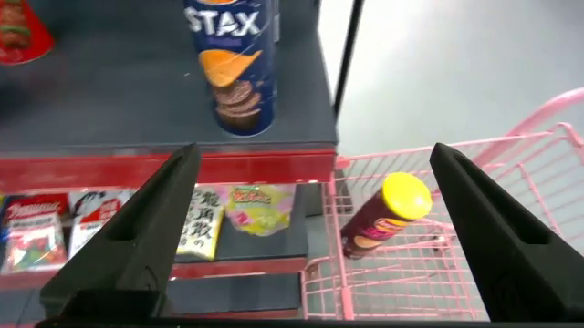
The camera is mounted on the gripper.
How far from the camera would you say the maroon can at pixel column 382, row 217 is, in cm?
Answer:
Approx. 41.7 cm
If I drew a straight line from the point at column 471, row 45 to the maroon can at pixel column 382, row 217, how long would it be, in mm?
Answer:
Approx. 2103 mm
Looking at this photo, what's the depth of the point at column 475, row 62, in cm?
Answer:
Approx. 189.4 cm
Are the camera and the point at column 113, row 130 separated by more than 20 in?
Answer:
No
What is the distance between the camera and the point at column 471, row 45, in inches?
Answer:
Approx. 78.3 in
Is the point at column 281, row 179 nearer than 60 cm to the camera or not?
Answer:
Yes
